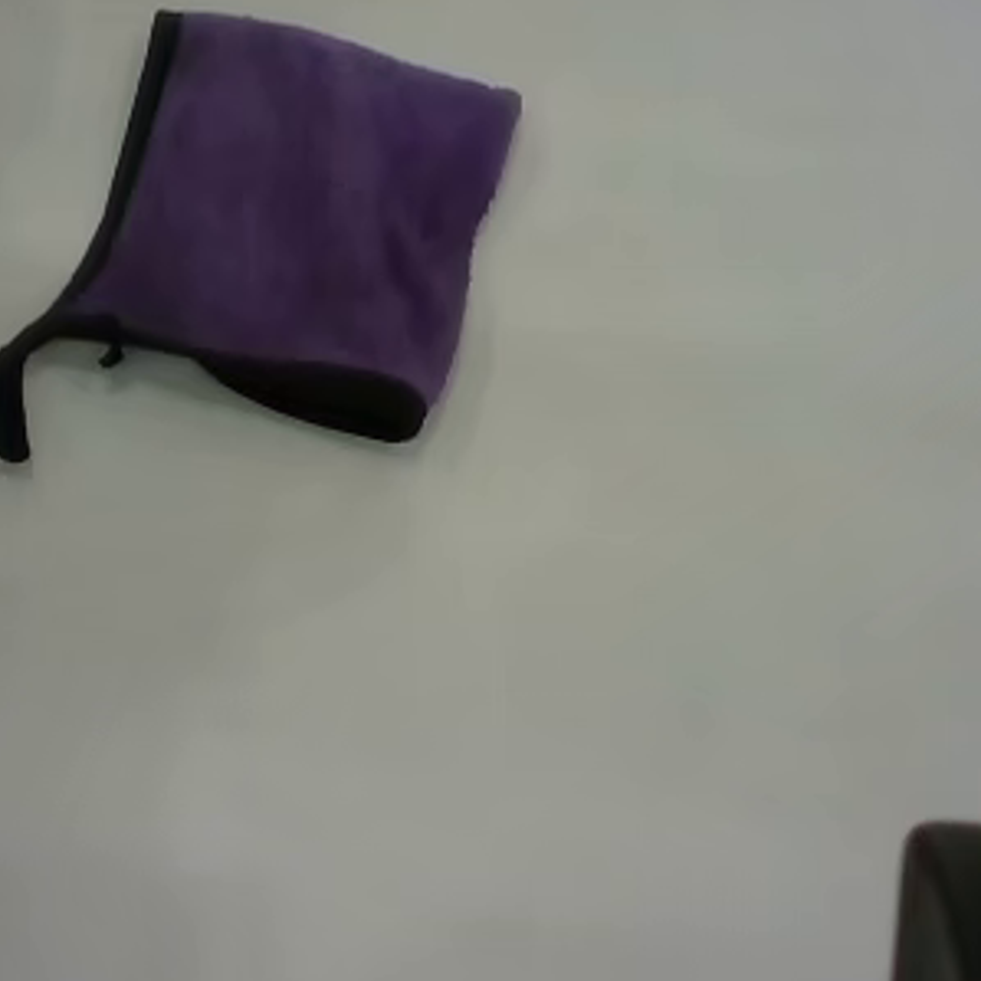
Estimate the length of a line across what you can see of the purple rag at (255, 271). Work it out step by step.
Physical span ≈ 10.6 cm
Edges: (97, 229), (456, 325)
Span in pixels = √((456 − 97)² + (325 − 229)²) = 372 px
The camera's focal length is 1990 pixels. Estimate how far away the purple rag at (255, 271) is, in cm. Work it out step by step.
Distance = focal length × physical span / span in pixels = 1990 × 10.6 / 372 = 56.7 cm
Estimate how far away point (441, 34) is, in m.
0.617
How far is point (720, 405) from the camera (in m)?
0.552
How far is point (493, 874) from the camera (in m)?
0.481
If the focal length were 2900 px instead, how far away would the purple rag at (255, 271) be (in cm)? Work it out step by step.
Distance = focal length × physical span / span in pixels = 2900 × 10.6 / 372 = 82.6 cm
